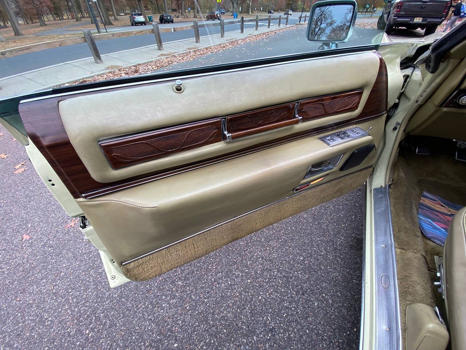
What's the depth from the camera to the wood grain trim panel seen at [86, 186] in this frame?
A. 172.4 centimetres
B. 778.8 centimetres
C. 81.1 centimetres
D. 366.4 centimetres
C
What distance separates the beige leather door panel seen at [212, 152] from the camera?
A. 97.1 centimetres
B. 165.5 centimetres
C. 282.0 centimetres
A
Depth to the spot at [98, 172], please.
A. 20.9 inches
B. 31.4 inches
B
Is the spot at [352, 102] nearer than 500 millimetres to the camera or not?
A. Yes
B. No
B
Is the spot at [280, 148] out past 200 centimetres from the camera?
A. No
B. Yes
A
